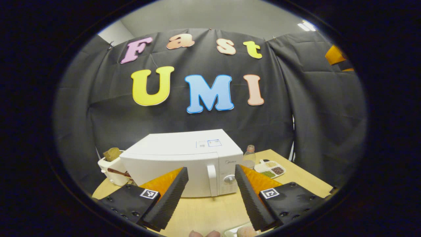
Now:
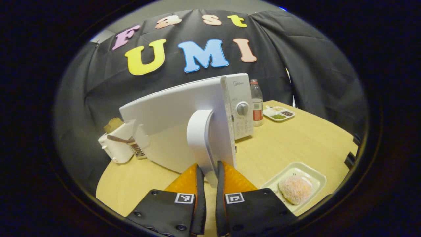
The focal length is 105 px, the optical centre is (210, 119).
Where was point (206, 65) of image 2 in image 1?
[209, 108]
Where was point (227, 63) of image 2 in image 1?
[232, 106]
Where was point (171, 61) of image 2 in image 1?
[176, 96]
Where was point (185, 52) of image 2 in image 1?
[190, 89]
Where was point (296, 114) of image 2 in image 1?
[287, 171]
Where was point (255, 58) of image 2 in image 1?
[262, 101]
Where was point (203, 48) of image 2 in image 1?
[210, 86]
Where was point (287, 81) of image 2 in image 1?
[290, 126]
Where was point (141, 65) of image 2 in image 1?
[145, 94]
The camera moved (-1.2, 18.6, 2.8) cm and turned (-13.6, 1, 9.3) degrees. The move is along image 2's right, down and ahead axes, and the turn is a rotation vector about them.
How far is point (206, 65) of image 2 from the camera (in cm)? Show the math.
In image 1: (209, 108)
Lens distortion: too large to triangulate
Depth by eye ≈ 70.7 cm
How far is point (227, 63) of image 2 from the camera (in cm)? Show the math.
In image 1: (232, 106)
Lens distortion: too large to triangulate
Depth by eye ≈ 73.5 cm
